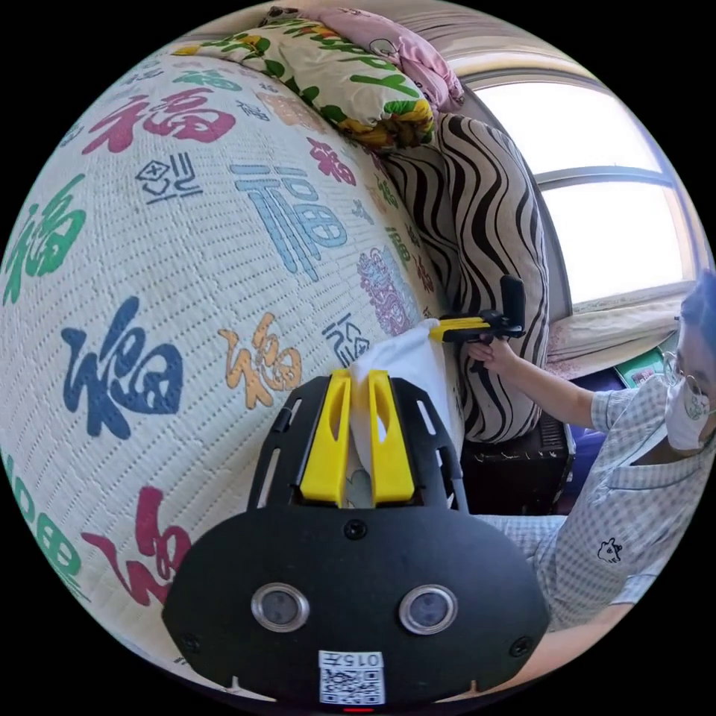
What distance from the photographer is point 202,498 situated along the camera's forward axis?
94 millimetres

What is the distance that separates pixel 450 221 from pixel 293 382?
0.707 meters

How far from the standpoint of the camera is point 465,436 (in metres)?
0.626

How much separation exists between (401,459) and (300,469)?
36 mm

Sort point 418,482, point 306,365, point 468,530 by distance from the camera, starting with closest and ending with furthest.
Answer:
1. point 468,530
2. point 418,482
3. point 306,365

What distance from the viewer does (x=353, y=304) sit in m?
0.256

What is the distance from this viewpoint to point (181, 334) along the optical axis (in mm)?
107

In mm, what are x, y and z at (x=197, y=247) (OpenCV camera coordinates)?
(-129, -91, 116)

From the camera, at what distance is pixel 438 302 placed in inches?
23.58

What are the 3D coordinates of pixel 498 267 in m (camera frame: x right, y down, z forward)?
(0.337, -0.242, 0.424)

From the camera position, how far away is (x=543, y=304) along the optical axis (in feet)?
1.511

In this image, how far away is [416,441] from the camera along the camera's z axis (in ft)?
0.253

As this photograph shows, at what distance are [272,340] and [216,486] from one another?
118 millimetres

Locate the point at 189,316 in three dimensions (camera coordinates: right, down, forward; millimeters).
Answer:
(-119, -33, 112)

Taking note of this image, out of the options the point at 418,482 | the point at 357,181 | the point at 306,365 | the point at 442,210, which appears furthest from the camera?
the point at 442,210

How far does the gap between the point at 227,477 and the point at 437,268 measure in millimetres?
769

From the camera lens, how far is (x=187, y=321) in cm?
11.1

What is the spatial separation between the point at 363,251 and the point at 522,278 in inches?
16.94

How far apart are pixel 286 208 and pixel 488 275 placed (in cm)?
47.8

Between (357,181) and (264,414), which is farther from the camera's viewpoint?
(357,181)

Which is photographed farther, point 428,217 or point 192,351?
point 428,217

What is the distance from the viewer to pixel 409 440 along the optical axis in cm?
7.8

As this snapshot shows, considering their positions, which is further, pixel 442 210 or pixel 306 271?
pixel 442 210
